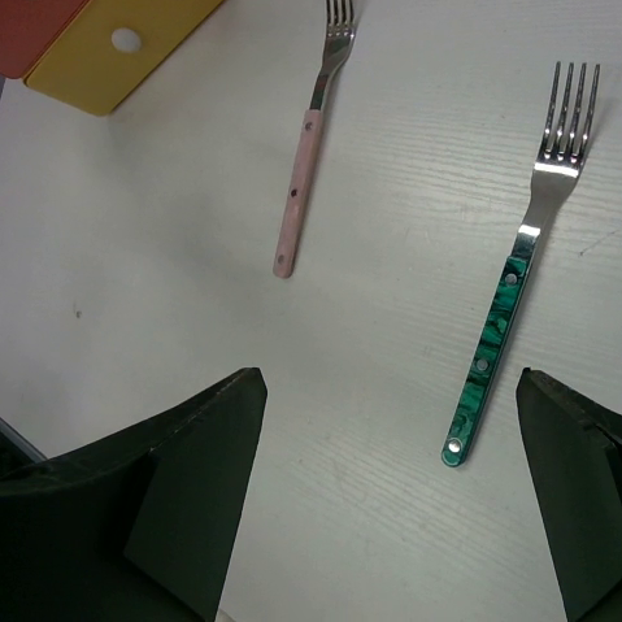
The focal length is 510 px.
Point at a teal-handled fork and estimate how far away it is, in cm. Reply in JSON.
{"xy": [561, 160], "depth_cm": 26.3}
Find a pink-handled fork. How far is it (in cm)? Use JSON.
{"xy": [342, 43], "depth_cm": 34.9}
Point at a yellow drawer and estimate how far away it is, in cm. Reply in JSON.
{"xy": [82, 70], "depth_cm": 42.8}
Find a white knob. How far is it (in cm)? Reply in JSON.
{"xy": [125, 38], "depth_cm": 41.2}
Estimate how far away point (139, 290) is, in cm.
43.3
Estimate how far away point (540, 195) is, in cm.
26.6
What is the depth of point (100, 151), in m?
0.491
